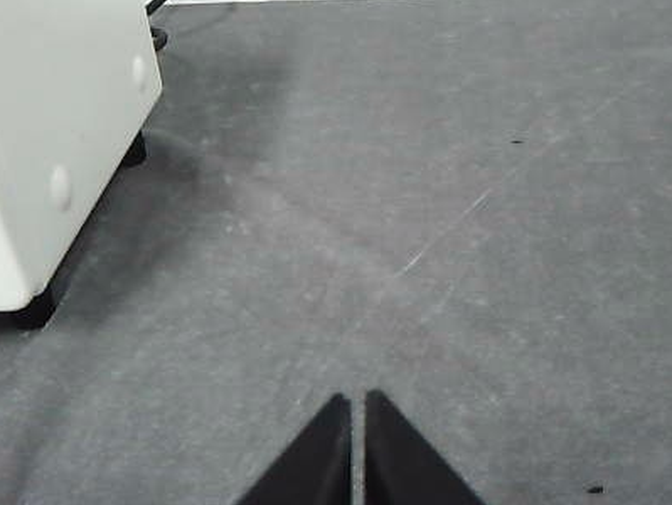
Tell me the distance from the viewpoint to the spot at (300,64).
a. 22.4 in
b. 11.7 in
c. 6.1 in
a.
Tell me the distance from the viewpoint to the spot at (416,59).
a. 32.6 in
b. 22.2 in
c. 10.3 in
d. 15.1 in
b.
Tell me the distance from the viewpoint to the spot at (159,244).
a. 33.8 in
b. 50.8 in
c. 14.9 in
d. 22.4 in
c.
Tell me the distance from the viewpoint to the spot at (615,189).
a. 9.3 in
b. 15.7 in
b.
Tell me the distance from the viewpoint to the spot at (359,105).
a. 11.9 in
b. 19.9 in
b.
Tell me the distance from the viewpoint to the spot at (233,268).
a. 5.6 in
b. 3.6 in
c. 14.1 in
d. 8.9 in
c.
